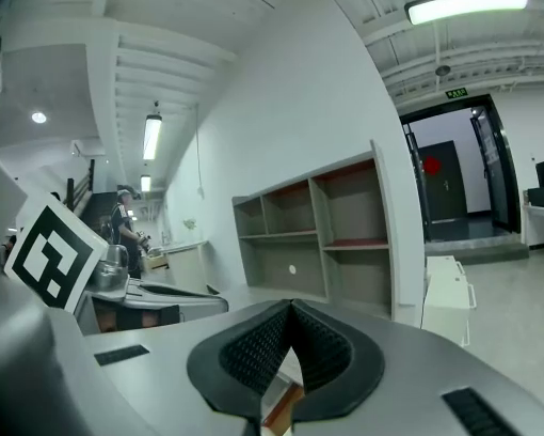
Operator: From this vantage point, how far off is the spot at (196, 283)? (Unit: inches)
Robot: 54.0 in
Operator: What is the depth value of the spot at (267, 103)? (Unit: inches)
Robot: 34.1 in
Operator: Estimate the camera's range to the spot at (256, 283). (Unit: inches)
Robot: 41.3 in
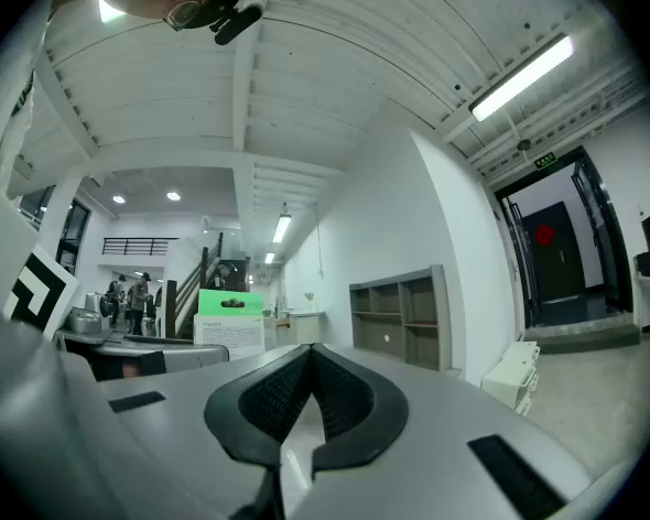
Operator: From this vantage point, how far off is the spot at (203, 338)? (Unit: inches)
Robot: 4.8 in
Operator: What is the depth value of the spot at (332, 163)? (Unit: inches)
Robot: 72.9 in
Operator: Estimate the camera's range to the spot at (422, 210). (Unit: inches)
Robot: 38.5 in
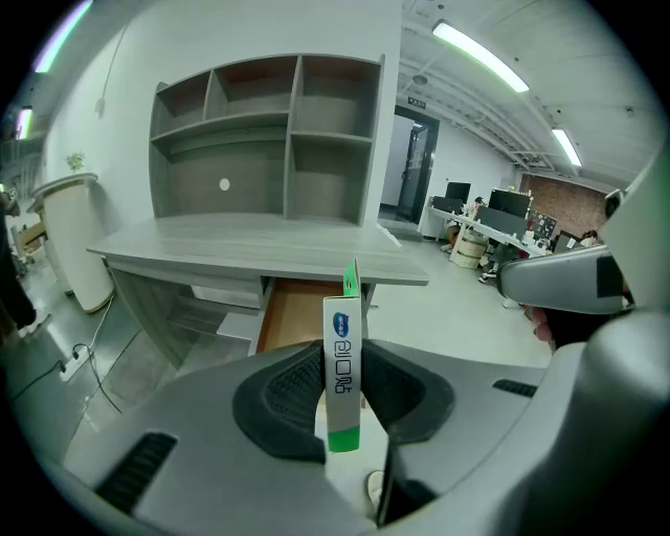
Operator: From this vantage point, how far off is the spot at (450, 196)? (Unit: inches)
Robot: 95.9 in
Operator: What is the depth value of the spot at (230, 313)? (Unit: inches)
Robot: 25.0 in
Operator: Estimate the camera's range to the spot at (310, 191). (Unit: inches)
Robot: 22.1 in
